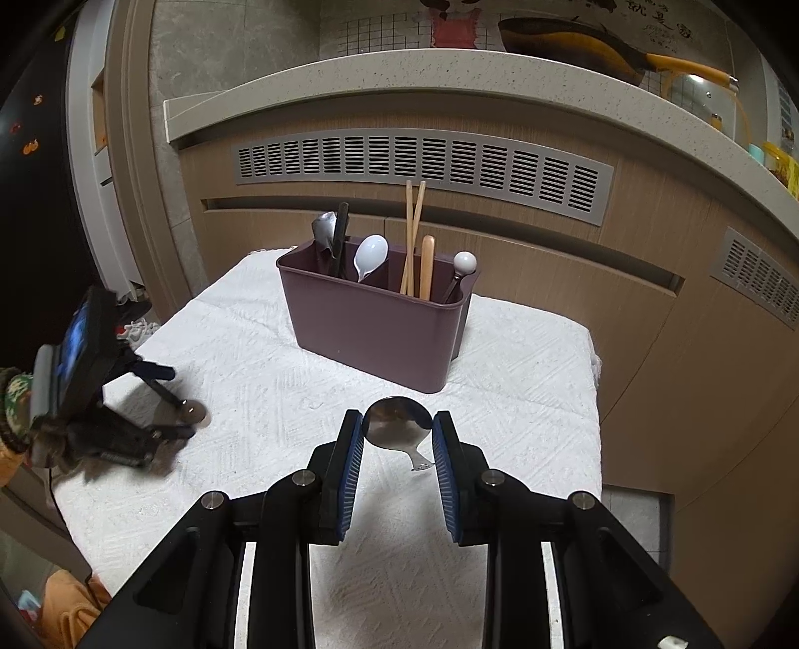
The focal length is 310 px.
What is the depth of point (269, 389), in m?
0.294
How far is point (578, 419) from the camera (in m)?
0.260
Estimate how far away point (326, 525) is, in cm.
6.6
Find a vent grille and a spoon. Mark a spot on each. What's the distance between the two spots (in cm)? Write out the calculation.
Vent grille: at (528, 174), depth ≈ 29.8 cm
Spoon: at (395, 422), depth ≈ 13.3 cm
Gap across the image ≈ 27.6 cm
Depth gap = 29.8 - 13.3 = 16.5 cm
Distance = √(gap across the image² + depth gap²) = √(27.6² + 16.5²) = 32.2 cm
